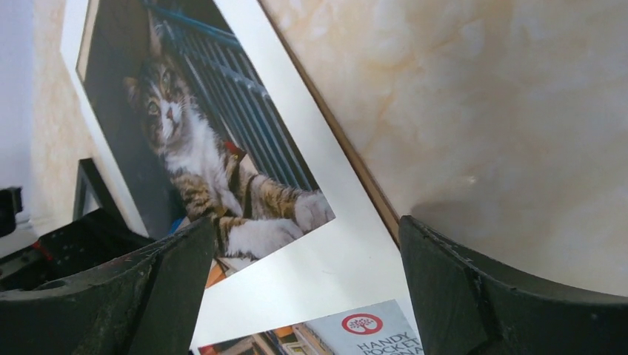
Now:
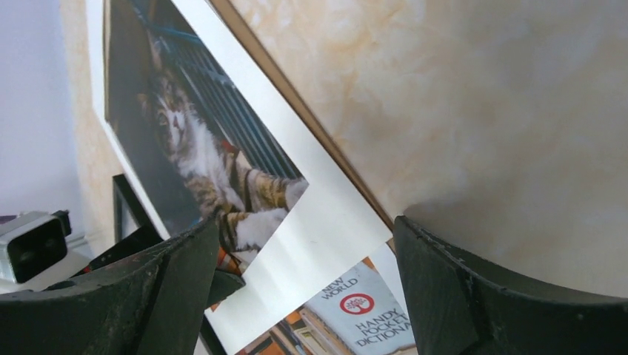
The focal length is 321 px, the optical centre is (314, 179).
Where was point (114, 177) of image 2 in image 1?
[80, 161]
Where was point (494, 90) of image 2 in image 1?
[542, 134]
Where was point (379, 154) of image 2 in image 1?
[408, 179]
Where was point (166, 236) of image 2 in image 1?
[142, 230]
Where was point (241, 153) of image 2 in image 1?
[247, 156]
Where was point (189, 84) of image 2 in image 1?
[192, 77]
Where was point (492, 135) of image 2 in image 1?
[533, 176]
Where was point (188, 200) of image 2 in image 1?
[173, 197]
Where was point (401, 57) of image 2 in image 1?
[447, 87]
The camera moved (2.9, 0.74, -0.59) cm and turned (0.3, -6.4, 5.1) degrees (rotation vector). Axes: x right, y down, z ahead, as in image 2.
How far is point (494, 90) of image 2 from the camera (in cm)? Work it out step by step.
Same point in image 1: (542, 134)
Lens distortion: small
Corrected for the turn = (542, 134) rotated by (-0.3, 6.4, -5.1) degrees = (595, 108)
Disparity in x = 595 - 494 = 101 px
Pixels from centre = 595 - 314 = 281 px
Depth = (focal length * move right - pixels from centre * move ahead) / disparity = (321 * 2.9 - 281 * (-0.59)) / 101 = (930.9 - (-165.79)) / 101 = 1096.69 / 101 = 10.9 cm
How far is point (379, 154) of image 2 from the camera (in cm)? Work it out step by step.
Same point in image 1: (408, 179)
Lens distortion: small
Corrected for the turn = (408, 179) rotated by (-0.3, 6.4, -5.1) degrees = (448, 170)
Disparity in x = 448 - 379 = 69 px
Pixels from centre = 448 - 314 = 134 px
Depth = (focal length * move right - pixels from centre * move ahead) / disparity = (321 * 2.9 - 134 * (-0.59)) / 69 = (930.9 - (-79.06)) / 69 = 1009.96 / 69 = 14.6 cm
